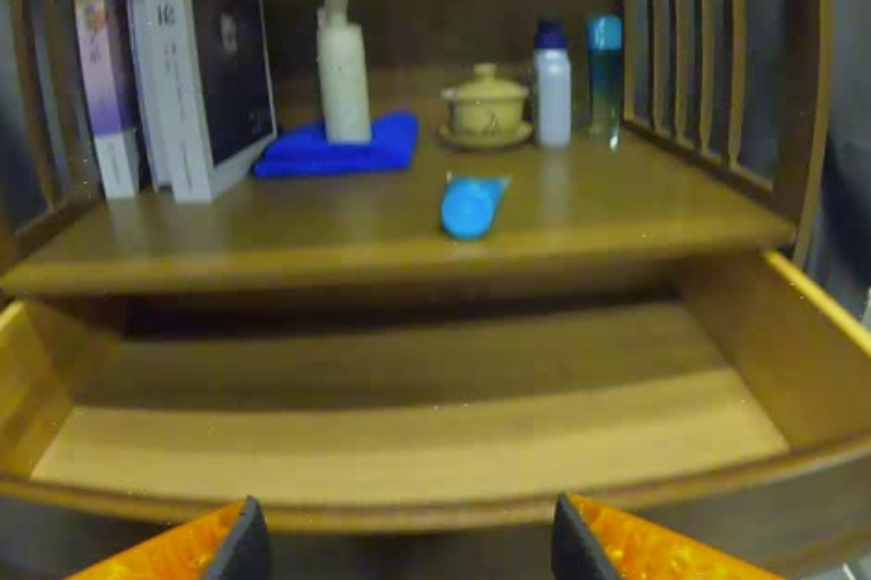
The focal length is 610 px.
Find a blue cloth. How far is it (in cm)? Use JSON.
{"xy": [299, 156], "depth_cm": 51.1}
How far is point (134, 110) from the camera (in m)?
0.481
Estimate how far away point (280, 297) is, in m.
0.498
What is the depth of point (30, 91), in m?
0.385
